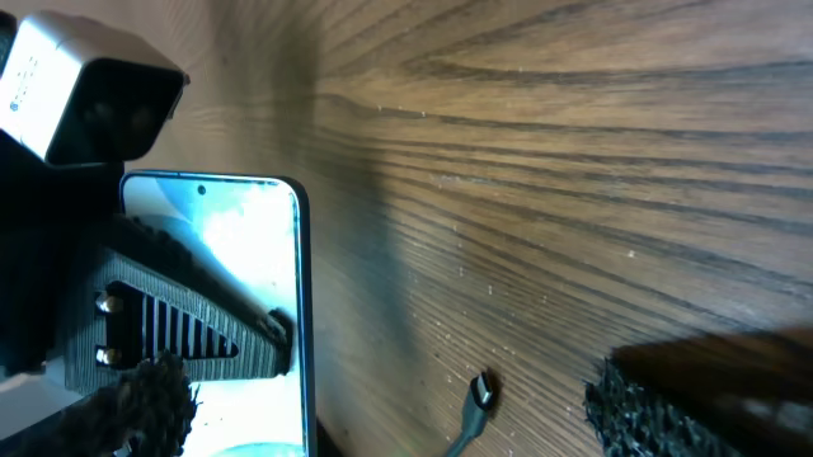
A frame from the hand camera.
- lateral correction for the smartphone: Left.
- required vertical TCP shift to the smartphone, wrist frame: Up 1.9 centimeters.
